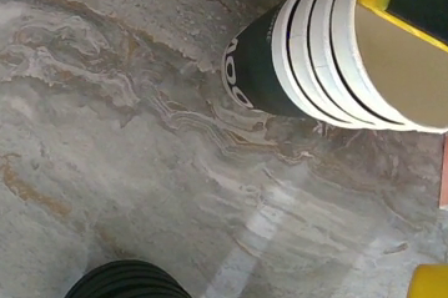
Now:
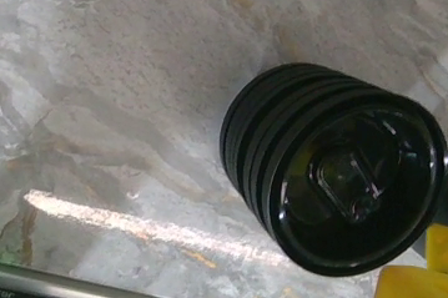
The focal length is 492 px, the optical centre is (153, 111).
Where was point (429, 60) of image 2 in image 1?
[239, 228]
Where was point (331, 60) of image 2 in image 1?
[151, 245]
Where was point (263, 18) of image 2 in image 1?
[83, 220]
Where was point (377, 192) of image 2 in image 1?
out of view
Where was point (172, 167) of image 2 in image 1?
out of view
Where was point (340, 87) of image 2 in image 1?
out of view
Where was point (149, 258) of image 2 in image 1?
out of view
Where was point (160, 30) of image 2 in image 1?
out of view
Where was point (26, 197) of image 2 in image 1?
out of view
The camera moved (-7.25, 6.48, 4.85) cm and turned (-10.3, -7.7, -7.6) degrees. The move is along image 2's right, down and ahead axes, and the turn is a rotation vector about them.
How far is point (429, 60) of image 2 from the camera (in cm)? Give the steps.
Same point in image 1: (239, 228)
Lens distortion: small
Without the rotation = (239, 228) rotated by (10.3, 7.7, 7.6) degrees = (295, 154)
Parallax in x = 295 - 429 = -134 px
Pixels from centre = 295 - 153 = 142 px
Depth = (focal length × move right - pixels from centre × move ahead) / parallax = (492 × (-7.25) - 142 × 4.85) / (-134) = (-3567 - 688.7) / (-134) = -4255.7 / (-134) = 31.8 cm
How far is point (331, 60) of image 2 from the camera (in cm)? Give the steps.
Same point in image 1: (151, 245)
Lens distortion: small
Without the rotation = (151, 245) rotated by (10.3, 7.7, 7.6) degrees = (205, 157)
Parallax in x = 205 - 331 = -126 px
Pixels from centre = 205 - 153 = 52 px
Depth = (focal length × move right - pixels from centre × move ahead) / parallax = (492 × (-7.25) - 52 × 4.85) / (-126) = (-3567 - 252.2) / (-126) = -3819.2 / (-126) = 30.3 cm
